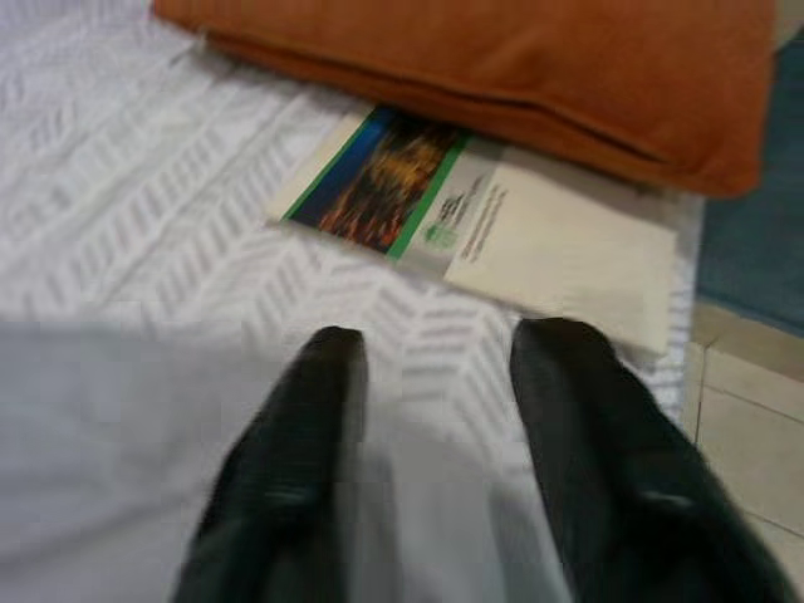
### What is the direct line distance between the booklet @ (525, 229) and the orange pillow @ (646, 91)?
11.8 centimetres

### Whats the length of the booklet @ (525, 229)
28.0 centimetres

